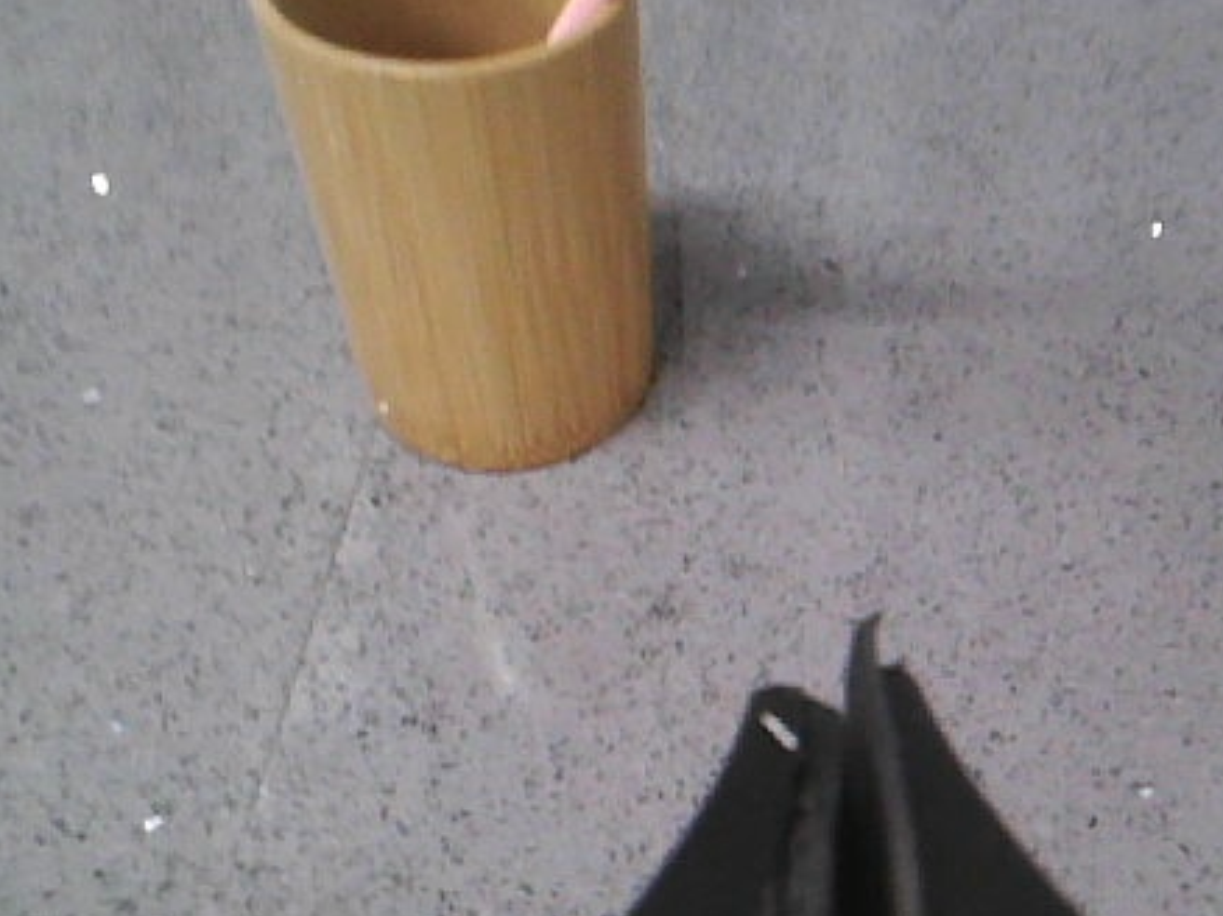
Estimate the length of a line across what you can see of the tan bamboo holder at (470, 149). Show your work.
Real span: about 7.7 cm
Opposite edges: (312, 212), (639, 116)
Span in pixels = sqrt((639 - 312)^2 + (212 - 116)^2) = 341 px
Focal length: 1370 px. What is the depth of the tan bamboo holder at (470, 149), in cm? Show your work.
Distance = focal length * real span / span in pixels = 1370 * 7.7 / 341 = 30.9 cm
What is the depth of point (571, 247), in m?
0.320
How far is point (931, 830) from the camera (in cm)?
8.7
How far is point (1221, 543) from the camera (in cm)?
36.5
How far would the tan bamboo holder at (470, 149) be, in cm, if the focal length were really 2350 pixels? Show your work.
Distance = focal length * real span / span in pixels = 2350 * 7.7 / 341 = 53.1 cm
